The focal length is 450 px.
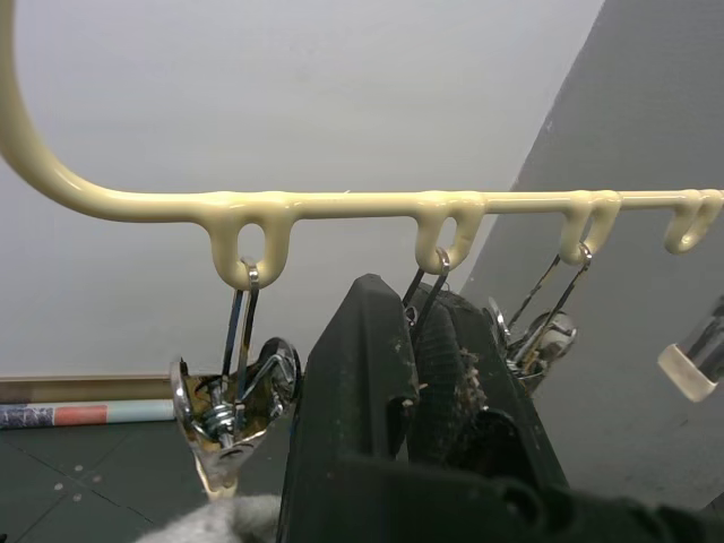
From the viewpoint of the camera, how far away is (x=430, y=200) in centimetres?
9.9

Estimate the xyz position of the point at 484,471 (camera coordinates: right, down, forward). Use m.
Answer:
(0.018, 0.029, 0.064)

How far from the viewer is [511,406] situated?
0.06 meters

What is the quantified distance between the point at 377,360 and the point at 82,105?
23.09 inches

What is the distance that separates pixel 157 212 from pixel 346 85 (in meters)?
0.55

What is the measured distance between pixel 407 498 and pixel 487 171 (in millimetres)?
764

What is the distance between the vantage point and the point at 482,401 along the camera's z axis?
63 mm

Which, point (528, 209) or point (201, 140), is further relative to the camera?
point (201, 140)

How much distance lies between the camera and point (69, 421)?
824 mm

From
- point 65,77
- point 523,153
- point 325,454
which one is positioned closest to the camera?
point 325,454

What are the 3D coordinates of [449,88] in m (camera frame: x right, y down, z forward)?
(0.127, -0.269, 0.636)

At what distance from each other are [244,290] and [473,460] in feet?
0.20

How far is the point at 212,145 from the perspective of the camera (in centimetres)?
56.7

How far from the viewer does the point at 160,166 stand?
56.3cm

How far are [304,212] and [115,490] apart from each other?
83.9 cm

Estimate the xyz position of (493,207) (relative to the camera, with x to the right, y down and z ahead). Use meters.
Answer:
(0.032, -0.016, 0.108)

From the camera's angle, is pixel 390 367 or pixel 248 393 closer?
pixel 390 367

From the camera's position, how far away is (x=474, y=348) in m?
0.07

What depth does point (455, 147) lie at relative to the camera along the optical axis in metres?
0.70

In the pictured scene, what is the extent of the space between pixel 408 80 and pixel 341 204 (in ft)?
1.87

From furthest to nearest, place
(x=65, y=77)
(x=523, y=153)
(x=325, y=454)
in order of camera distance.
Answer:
(x=523, y=153)
(x=65, y=77)
(x=325, y=454)

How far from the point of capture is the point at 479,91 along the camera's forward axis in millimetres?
658

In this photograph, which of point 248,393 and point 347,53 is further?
point 347,53
